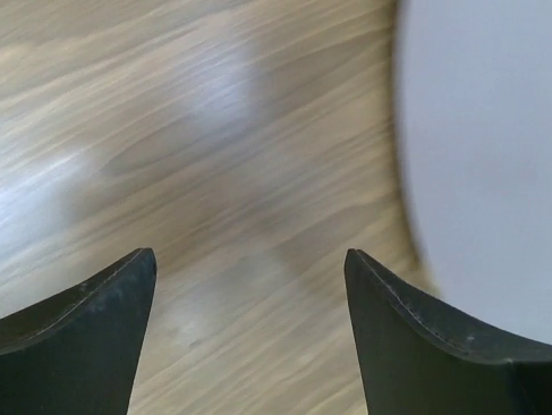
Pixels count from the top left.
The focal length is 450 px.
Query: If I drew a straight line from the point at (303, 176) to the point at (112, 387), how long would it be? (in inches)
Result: 5.5 inches
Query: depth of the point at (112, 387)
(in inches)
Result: 4.3 inches
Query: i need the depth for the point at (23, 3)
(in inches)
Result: 7.0 inches
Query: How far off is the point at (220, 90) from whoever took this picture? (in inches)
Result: 8.1 inches
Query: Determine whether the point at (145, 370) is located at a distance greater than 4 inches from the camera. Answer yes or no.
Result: Yes
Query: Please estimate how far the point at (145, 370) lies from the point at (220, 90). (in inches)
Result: 5.4 inches
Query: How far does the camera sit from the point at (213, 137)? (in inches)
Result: 8.2 inches
